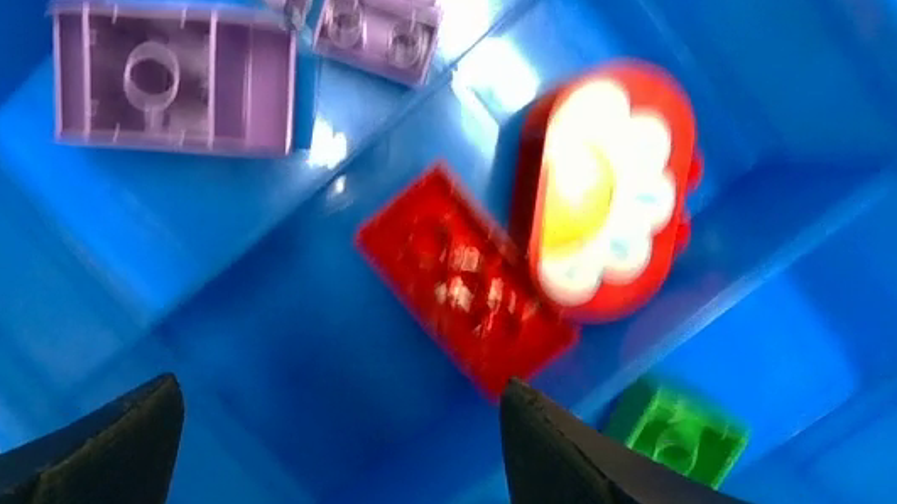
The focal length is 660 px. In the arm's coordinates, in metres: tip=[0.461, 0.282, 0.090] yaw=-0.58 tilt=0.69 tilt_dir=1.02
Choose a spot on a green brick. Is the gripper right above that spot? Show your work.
Green brick: pixel (664, 425)
Spot straight below the gripper: (351, 329)
Gap right in the picture ~ 0.097 m
Gap up in the picture ~ -0.026 m
Picture right, in the arm's axes = (cos(yaw), sin(yaw)) = (cos(-0.58), sin(-0.58)) = (0.836, -0.548)
Picture up, in the arm's axes = (-sin(yaw), cos(yaw)) = (0.548, 0.836)
Move = gap right * picture right + gap up * picture up = 0.097 * (0.836, -0.548) + (-0.026) * (0.548, 0.836) = (0.067, -0.075) m
Target = tip + move = (0.461, 0.282) + (0.067, -0.075) = (0.528, 0.207) m
Distance to move = sqrt(0.067**2 + (-0.075)**2) = 0.101 m
Lined up (within 0.02 m)? 0.101 >= 0.02, so no
